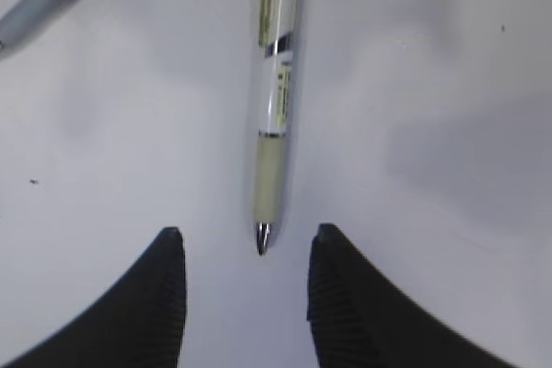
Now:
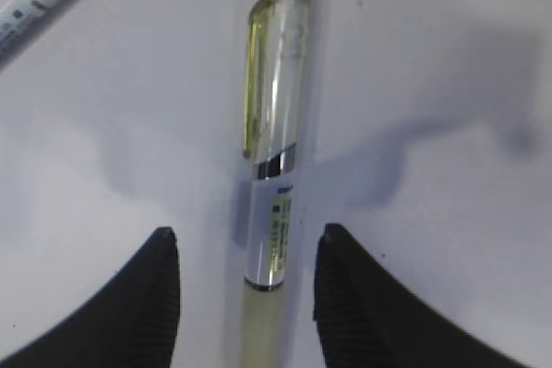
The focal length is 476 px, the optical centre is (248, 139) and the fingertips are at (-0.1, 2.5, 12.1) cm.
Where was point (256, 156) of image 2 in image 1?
[267, 42]
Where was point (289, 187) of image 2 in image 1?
[289, 62]
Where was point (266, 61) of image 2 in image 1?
out of view
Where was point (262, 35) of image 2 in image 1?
out of view
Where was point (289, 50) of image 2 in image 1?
out of view
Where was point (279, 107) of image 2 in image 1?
[284, 1]
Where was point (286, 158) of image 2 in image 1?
[288, 41]
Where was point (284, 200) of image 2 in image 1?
[286, 71]
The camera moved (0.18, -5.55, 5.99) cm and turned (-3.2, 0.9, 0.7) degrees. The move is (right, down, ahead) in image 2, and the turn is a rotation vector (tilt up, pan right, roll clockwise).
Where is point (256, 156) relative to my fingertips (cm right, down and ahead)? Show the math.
Match in image 1: (267, 42)
Lens distortion: small
Without the rotation = (267, 42) rotated by (3.2, -0.9, -0.7) degrees = (258, 14)
Disparity in y = 14 - 156 = -142 px
Pixels from centre = 14 - 139 = -125 px
Depth = (focal length * move down - pixels from centre * move ahead) / disparity = (476 * (-5.55) - (-125) * 5.99) / (-142) = (-2641.8 - (-748.75)) / (-142) = -1893.05 / (-142) = 13.3 cm
Right of the camera = (x - centre x) * depth / focal length = (256 - 248) * 13.3 / 476 = 0.2 cm
Down from the camera = (y - centre y) * depth / focal length = (156 - 139) * 13.3 / 476 = 0.5 cm
From the fingertips = (right, down, depth) - fingertips = (0.2, 0.5, 13.3) - (-0.1, 2.5, 12.1) = (0.3, -2.0, 1.2) cm
Between the fingers? no
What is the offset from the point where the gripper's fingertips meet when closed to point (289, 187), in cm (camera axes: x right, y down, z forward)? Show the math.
Match in image 1: (289, 62)
Lens distortion: small
Without the rotation = (289, 62) rotated by (3.2, -0.9, -0.7) degrees = (281, 34)
Disparity in y = 34 - 187 = -153 px
Pixels from centre = 34 - 139 = -105 px
Depth = (focal length * move down - pixels from centre * move ahead) / disparity = (476 * (-5.55) - (-105) * 5.99) / (-153) = (-2641.8 - (-628.95)) / (-153) = -2012.85 / (-153) = 13.2 cm
Right of the camera = (x - centre x) * depth / focal length = (289 - 248) * 13.2 / 476 = 1.1 cm
Down from the camera = (y - centre y) * depth / focal length = (187 - 139) * 13.2 / 476 = 1.3 cm
From the fingertips = (right, down, depth) - fingertips = (1.1, 1.3, 13.2) - (-0.1, 2.5, 12.1) = (1.2, -1.2, 1.1) cm
Between the fingers? maybe
